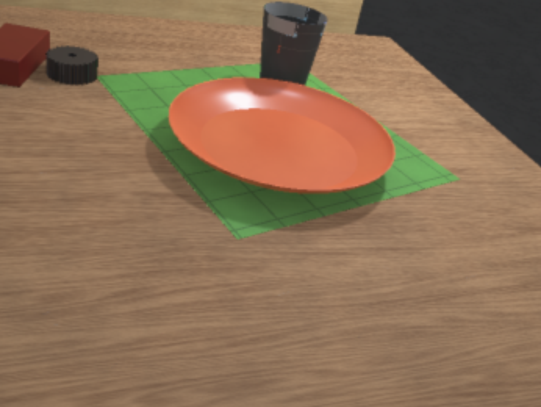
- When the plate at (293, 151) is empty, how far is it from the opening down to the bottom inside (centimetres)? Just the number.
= 2
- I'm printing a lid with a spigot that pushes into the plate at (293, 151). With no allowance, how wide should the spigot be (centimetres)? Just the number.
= 22
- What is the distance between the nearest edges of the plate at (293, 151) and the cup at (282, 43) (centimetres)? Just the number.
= 1
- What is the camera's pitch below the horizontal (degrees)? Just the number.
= 34
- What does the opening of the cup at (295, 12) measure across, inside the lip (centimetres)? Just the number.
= 7
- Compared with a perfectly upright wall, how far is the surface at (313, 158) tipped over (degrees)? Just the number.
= 90
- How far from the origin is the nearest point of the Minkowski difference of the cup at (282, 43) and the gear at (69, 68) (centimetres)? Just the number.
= 18
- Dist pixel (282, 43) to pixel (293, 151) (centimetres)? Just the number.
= 14
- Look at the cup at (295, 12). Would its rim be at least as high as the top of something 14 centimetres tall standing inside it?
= no
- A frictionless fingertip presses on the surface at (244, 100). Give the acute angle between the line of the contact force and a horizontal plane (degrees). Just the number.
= 64
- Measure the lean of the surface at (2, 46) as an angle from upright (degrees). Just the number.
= 90
